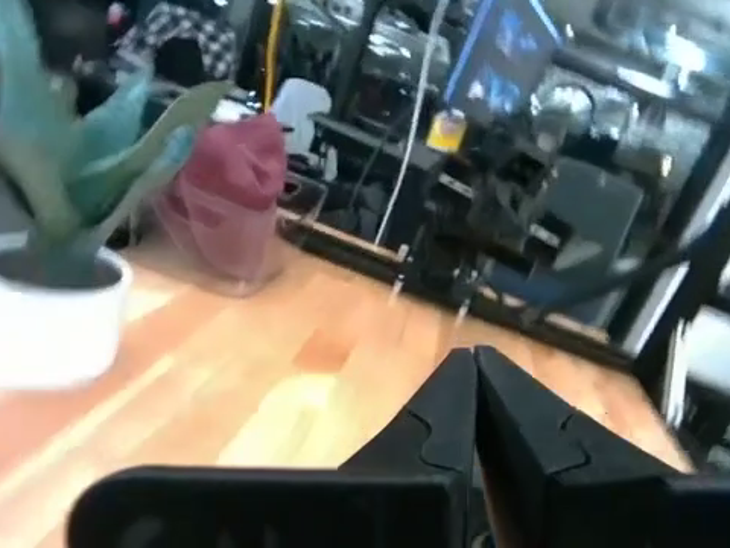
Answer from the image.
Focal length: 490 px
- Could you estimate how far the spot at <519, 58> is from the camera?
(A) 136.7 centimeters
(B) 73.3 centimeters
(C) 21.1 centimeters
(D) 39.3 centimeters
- (A) 136.7 centimeters
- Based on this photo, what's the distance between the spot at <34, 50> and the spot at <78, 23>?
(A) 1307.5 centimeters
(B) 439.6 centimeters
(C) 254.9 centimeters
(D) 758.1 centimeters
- (C) 254.9 centimeters
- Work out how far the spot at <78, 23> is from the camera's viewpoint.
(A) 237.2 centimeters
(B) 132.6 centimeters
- (A) 237.2 centimeters
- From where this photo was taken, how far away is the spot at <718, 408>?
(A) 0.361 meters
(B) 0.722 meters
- (B) 0.722 meters
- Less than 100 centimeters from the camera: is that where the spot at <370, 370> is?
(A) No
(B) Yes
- (B) Yes
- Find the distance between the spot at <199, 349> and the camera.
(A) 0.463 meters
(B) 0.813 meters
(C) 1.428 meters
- (A) 0.463 meters
